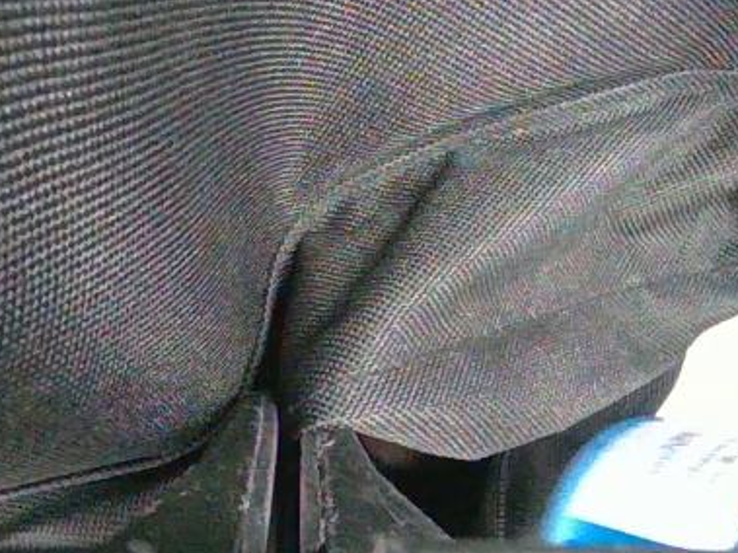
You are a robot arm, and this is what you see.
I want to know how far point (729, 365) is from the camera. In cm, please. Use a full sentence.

The estimated depth of point (729, 365) from the camera is 37 centimeters.

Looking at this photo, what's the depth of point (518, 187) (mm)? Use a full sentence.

The camera is separated from point (518, 187) by 152 millimeters.

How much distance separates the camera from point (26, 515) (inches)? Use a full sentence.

Looking through the camera, point (26, 515) is about 4 inches away.

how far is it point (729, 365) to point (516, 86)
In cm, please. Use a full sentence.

The 3D distance between point (729, 365) and point (516, 86) comes to 26 centimeters.

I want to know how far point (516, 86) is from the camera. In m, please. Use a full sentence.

The camera is separated from point (516, 86) by 0.15 meters.

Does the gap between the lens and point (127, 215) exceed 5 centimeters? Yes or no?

yes

